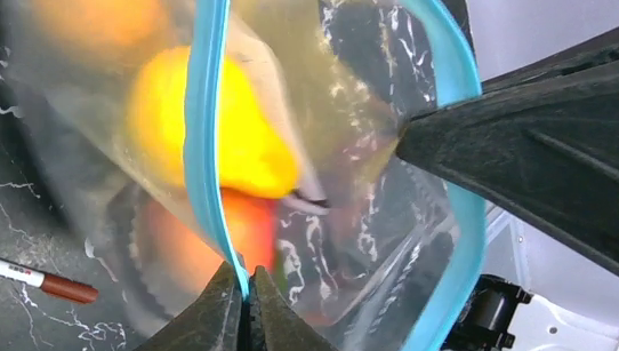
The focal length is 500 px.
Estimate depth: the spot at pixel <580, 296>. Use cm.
78cm
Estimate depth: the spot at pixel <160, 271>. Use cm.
39cm
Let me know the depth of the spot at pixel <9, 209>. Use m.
0.31m
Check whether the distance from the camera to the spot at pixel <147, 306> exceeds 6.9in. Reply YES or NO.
YES
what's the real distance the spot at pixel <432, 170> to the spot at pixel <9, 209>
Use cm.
28cm
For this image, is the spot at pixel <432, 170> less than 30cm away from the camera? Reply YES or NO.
YES
